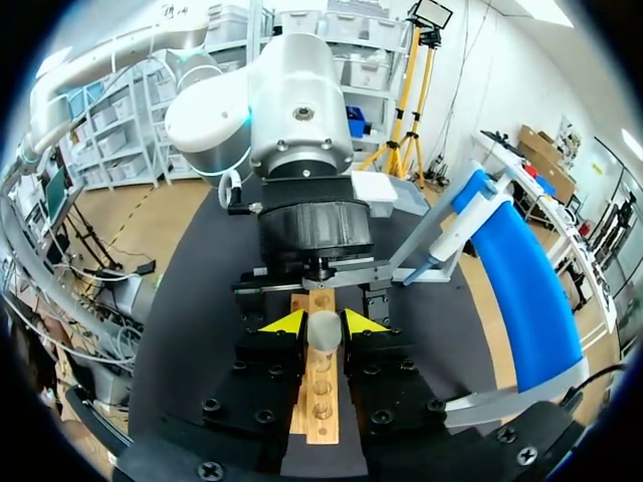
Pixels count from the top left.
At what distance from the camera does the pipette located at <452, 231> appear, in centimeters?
21.4 centimeters.

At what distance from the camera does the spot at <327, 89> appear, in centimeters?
16.0 centimeters.

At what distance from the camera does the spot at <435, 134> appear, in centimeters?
203.5 centimeters.

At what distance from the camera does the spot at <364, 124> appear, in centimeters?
150.2 centimeters.

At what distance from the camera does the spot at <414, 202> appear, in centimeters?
57.0 centimeters.

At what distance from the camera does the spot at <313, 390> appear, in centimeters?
19.5 centimeters.

